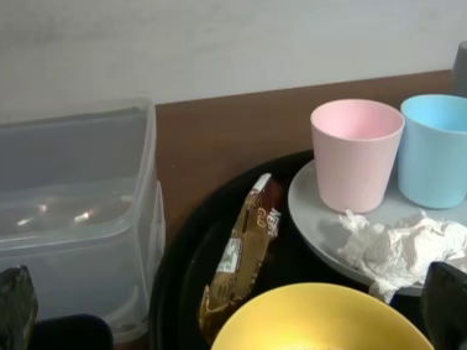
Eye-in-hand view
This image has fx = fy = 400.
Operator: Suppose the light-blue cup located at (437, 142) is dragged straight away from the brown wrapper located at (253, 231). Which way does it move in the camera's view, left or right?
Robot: right
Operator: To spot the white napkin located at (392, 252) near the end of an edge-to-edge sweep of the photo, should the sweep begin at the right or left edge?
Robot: left
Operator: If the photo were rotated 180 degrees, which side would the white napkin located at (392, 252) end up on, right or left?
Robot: left
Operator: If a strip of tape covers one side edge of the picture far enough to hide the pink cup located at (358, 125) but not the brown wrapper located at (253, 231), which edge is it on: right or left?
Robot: right
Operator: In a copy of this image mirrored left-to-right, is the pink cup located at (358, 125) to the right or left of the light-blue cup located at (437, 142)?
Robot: right
